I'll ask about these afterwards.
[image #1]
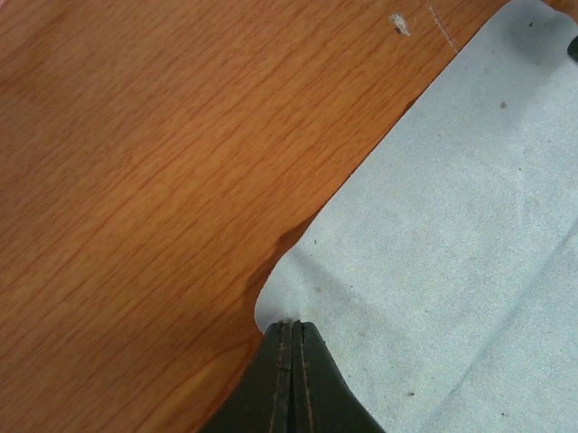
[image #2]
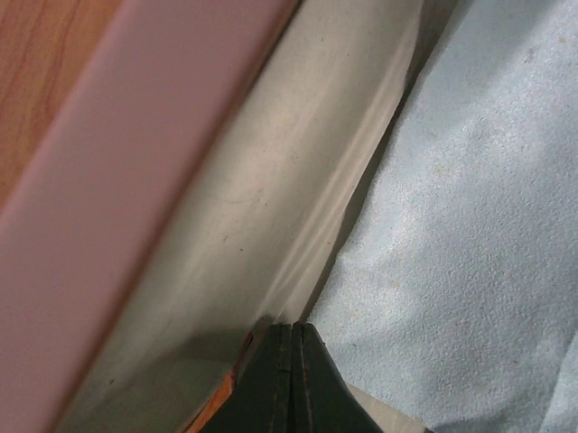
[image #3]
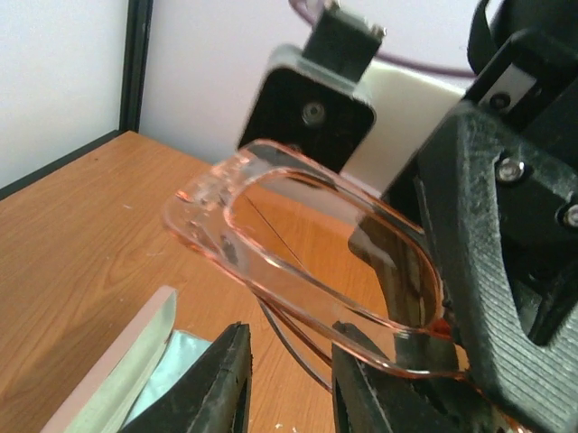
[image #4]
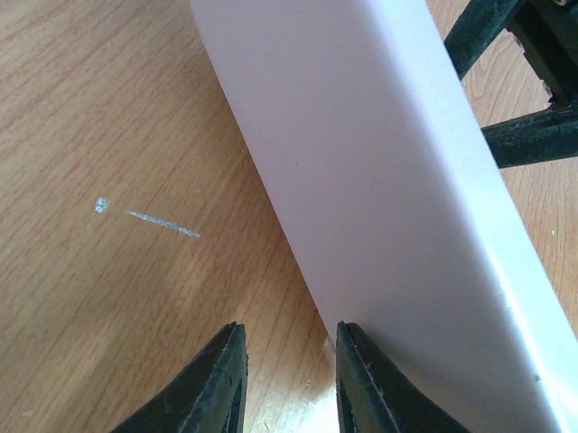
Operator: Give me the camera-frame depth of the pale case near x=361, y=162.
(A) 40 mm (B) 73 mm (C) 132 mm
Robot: B
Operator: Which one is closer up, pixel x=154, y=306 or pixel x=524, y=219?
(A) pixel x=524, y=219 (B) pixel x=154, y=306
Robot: B
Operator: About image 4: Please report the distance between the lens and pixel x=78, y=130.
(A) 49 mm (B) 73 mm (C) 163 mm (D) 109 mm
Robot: D
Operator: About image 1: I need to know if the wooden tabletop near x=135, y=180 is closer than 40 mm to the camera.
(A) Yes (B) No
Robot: B
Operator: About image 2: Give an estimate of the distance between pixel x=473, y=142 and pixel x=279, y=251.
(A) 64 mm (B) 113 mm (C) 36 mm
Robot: A
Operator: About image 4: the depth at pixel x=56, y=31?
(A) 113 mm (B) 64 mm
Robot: A
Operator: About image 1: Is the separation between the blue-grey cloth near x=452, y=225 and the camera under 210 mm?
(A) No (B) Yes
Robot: B
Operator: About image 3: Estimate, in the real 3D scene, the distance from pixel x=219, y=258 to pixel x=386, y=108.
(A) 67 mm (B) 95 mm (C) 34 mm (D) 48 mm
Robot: B
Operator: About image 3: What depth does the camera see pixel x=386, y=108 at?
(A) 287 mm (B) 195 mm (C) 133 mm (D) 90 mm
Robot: C
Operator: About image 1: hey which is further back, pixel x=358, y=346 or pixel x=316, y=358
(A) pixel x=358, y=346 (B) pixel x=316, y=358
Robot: A
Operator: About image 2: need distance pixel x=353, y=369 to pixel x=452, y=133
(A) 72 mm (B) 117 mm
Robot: A
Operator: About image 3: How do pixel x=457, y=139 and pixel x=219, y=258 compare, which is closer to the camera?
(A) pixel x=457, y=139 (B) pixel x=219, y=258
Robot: B
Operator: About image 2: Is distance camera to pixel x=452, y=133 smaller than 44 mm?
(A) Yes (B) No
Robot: B
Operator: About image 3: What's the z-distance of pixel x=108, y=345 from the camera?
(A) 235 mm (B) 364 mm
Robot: B
